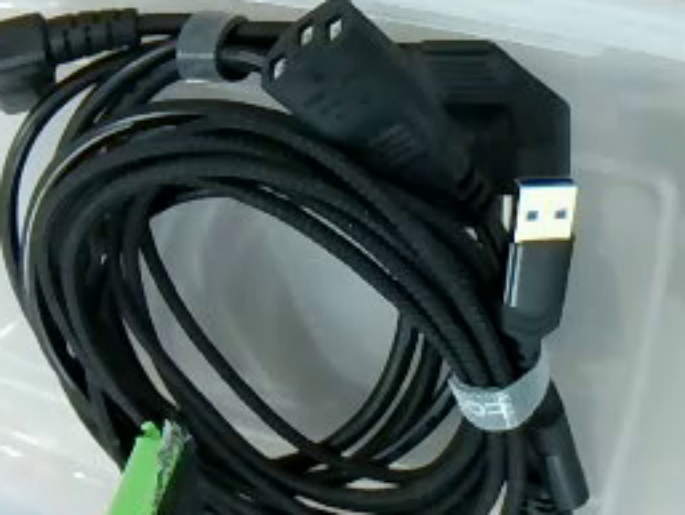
**How far is point (x=235, y=225) from where the picture was taken? Measure in cm. Reply in plain English.**
About 29.9 cm.

**Compare the depth of point (x=609, y=308) and point (x=337, y=233); which is closer to the camera? Reply in plain English.**
Point (x=337, y=233) is nearer the lens.

**Need depth of point (x=675, y=121) from the camera. Measure in cm. Reply in plain English.**
I'd say 25.1 cm.

**distance from camera to point (x=643, y=342)? Measure in cm. Reply in plain English.**
It's about 27.3 cm away.

**In this photo, does point (x=227, y=169) lie less than 16 cm from the point the shot was taken from?**
no

**How far is point (x=643, y=342) located from point (x=609, y=308)? Measure in cm. Reply in plain English.**
1.5 cm or so.

**how far away is point (x=446, y=169) from the camera in this shot
Measure in cm. Reply in plain English.**
Approximately 19.6 cm.

**Calculate the distance from point (x=446, y=169) to point (x=227, y=169). Measure in cm. Reply in plain English.**
About 5.1 cm, straight-line.

